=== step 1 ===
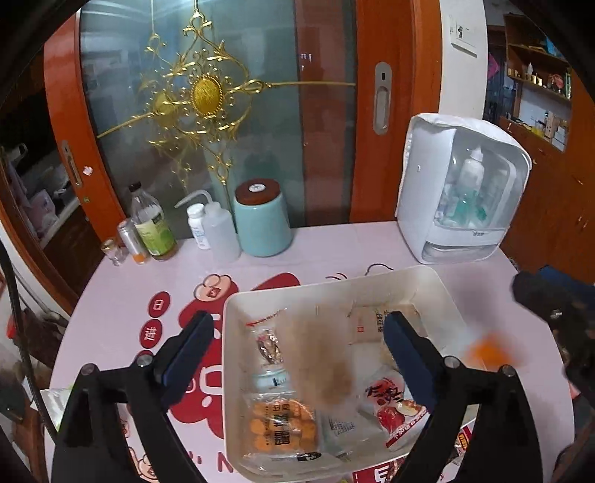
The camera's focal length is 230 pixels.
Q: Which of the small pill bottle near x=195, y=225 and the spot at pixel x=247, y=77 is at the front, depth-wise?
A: I'd say the spot at pixel x=247, y=77.
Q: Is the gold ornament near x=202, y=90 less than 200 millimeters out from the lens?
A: No
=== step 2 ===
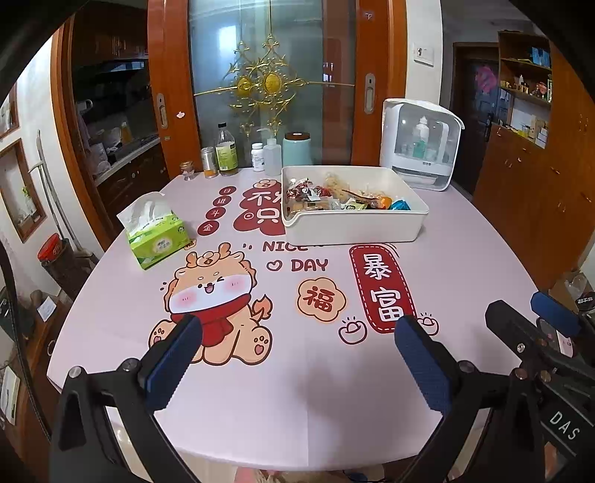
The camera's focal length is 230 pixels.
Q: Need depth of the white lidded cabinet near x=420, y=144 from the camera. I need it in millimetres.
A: 612 millimeters.
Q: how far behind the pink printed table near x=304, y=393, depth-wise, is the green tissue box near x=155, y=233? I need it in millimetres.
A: Just about 155 millimeters.
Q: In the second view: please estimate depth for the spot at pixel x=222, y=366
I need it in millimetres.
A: 279 millimeters from the camera.
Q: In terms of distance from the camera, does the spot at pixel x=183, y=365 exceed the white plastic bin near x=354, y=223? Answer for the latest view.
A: No
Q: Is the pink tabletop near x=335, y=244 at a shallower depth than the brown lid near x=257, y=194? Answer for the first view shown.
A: No
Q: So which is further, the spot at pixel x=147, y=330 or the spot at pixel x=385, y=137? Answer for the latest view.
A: The spot at pixel x=385, y=137 is further.
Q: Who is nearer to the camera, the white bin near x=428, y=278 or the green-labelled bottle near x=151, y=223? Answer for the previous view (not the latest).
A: It looks like the white bin is nearer.
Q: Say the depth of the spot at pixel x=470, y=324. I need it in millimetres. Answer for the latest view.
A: The spot at pixel x=470, y=324 sits about 304 millimeters away.
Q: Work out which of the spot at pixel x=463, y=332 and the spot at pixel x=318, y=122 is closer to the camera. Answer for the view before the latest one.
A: The spot at pixel x=463, y=332 is nearer the lens.
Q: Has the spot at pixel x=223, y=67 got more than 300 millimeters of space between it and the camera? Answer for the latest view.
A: Yes
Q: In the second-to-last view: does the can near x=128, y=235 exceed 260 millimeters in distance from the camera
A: Yes
